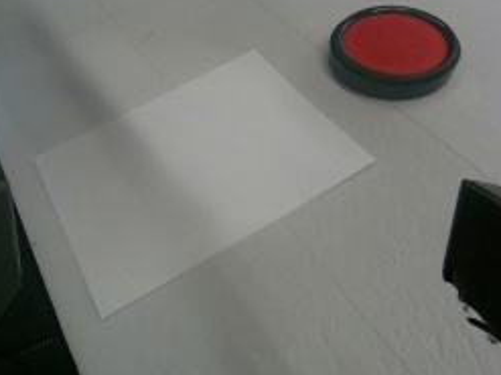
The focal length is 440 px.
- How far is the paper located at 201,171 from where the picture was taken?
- The z-distance from the camera to the paper located at 201,171 is 0.226m.
